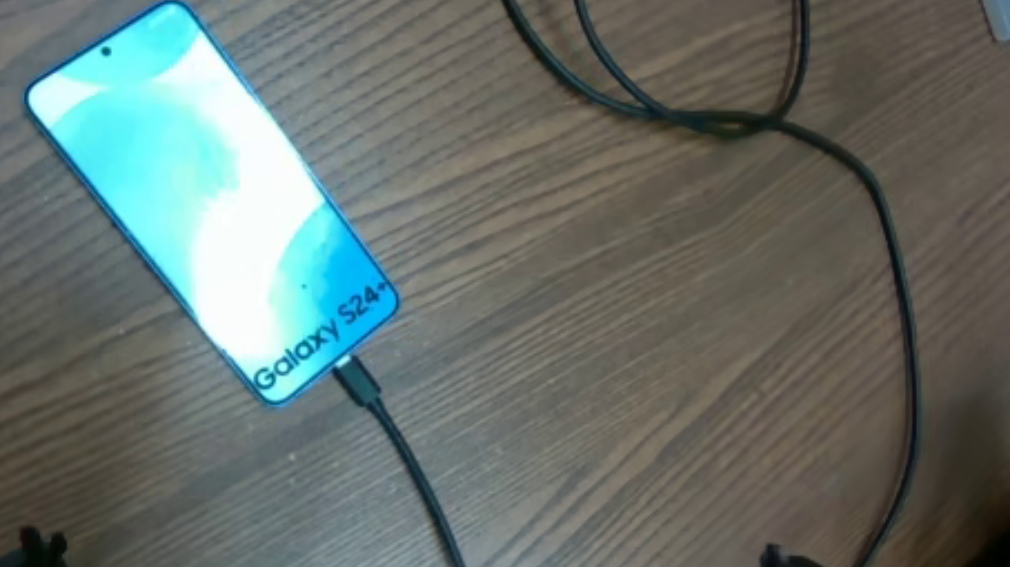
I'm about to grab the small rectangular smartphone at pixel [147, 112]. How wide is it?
7.4 cm.
